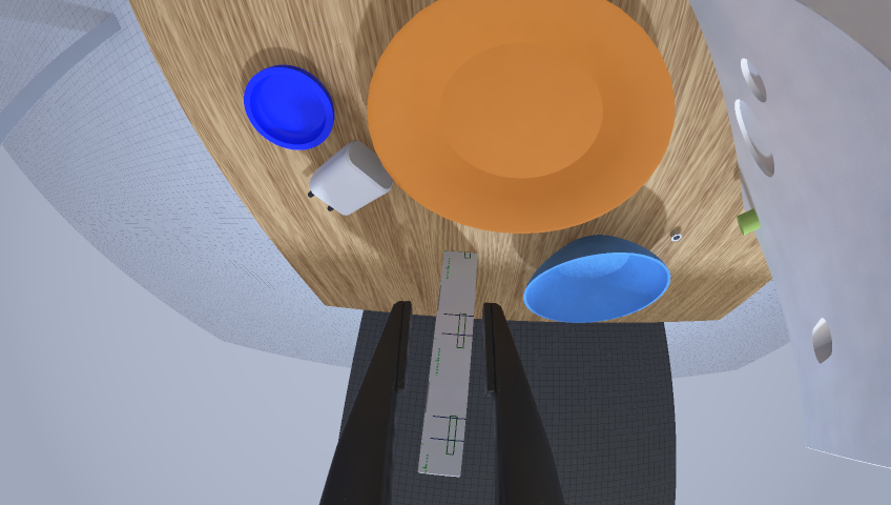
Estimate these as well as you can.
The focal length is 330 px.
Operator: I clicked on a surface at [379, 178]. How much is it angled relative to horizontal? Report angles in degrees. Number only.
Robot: 89
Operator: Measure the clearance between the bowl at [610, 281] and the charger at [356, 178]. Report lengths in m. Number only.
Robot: 0.122
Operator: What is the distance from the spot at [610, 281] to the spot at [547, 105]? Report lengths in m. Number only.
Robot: 0.200
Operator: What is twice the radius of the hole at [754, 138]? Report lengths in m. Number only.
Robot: 0.043
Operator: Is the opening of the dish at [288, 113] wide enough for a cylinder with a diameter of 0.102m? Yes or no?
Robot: No.
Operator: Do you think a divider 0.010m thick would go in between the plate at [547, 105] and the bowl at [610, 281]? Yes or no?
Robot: Yes.
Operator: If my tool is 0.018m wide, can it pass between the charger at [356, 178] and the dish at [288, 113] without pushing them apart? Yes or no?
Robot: No.
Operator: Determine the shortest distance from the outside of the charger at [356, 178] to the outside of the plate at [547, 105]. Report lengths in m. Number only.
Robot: 0.010
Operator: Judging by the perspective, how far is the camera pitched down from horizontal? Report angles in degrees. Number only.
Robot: 33
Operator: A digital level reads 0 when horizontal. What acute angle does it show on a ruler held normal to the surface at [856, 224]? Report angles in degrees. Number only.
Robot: 0
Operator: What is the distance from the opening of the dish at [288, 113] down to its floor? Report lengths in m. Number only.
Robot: 0.007
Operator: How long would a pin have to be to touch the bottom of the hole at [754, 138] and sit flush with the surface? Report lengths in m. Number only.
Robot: 0.003
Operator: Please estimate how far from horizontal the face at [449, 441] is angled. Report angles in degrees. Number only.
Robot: 90
